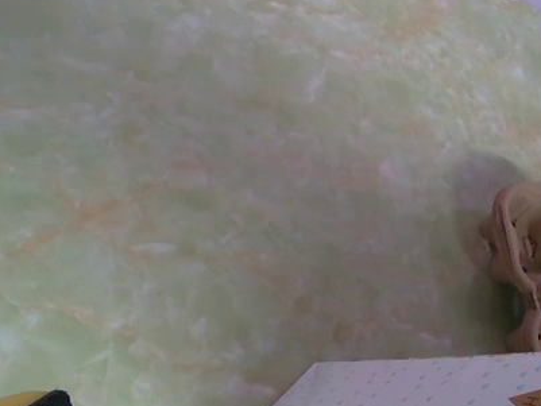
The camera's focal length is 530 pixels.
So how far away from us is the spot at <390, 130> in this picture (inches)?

19.3

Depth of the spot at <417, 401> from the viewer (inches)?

9.4

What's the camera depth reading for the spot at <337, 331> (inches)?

16.0

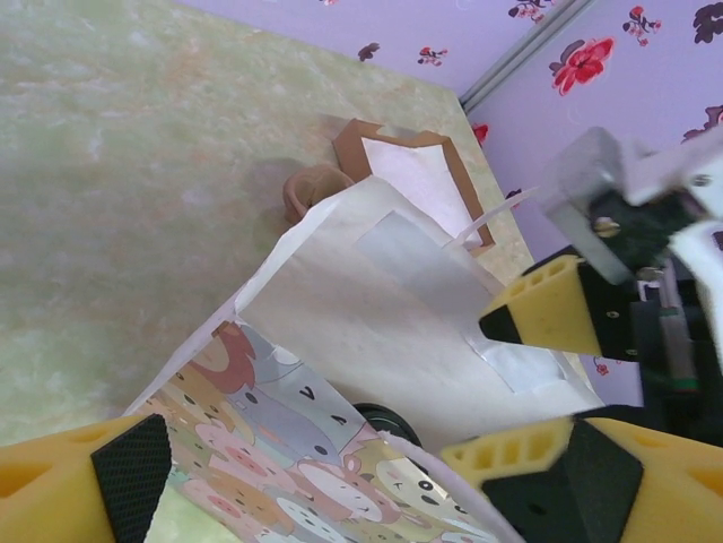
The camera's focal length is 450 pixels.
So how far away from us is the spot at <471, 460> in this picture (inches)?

6.4

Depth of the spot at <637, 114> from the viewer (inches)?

29.9

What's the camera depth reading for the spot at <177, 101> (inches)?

20.5

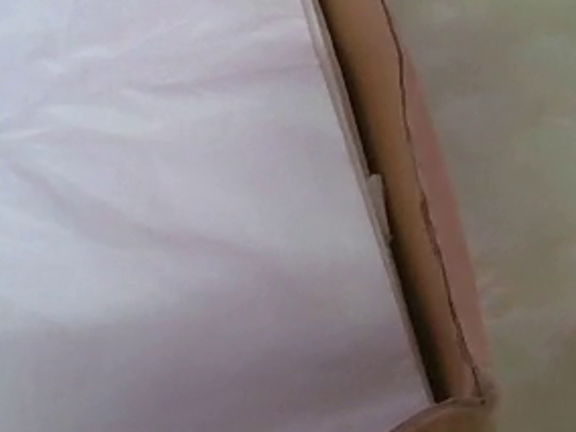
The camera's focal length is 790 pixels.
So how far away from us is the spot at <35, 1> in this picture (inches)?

7.7

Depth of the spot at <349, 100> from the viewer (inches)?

6.5

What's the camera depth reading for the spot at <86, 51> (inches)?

7.1

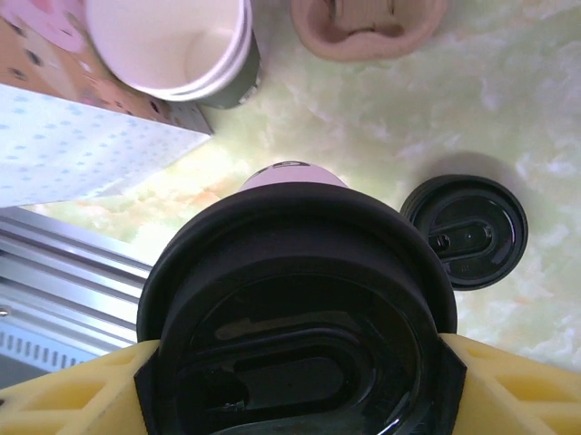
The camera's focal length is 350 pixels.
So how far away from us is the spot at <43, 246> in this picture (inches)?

14.4

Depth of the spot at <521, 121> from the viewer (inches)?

11.2

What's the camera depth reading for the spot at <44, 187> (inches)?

8.7

